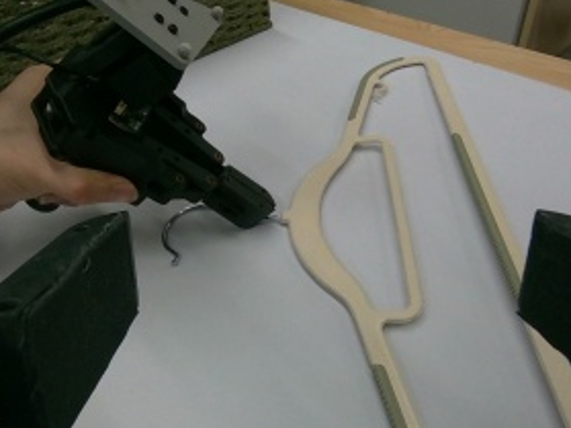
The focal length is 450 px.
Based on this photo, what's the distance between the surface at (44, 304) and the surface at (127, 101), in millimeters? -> 180 mm
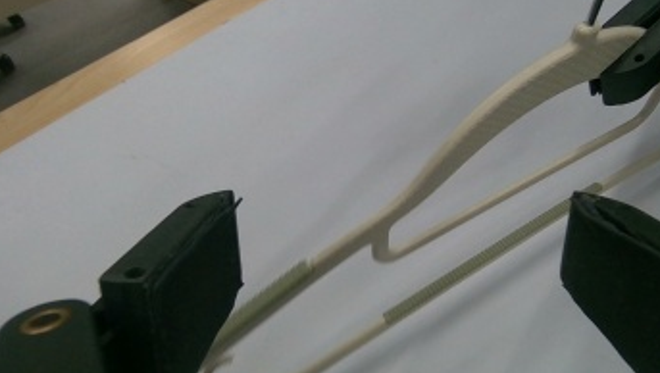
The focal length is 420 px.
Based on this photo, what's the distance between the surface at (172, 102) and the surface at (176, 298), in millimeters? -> 331 mm
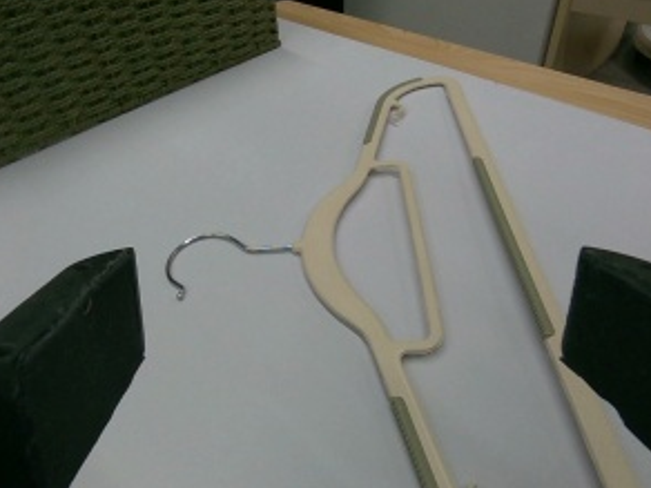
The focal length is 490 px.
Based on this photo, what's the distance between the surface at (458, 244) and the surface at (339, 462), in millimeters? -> 144 mm
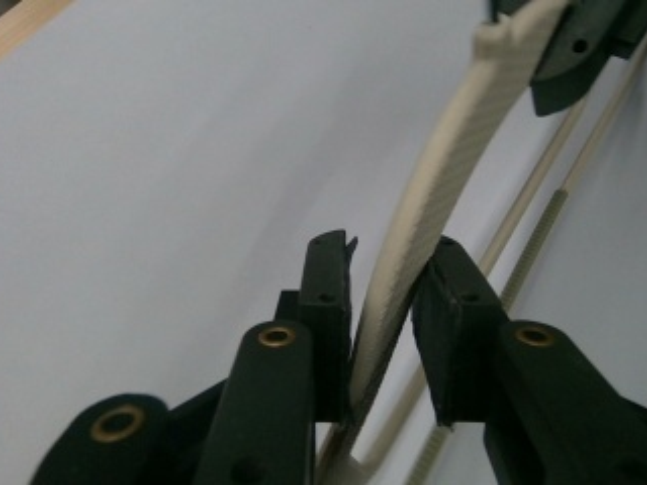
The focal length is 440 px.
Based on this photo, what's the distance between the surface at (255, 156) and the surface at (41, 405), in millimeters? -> 170 mm
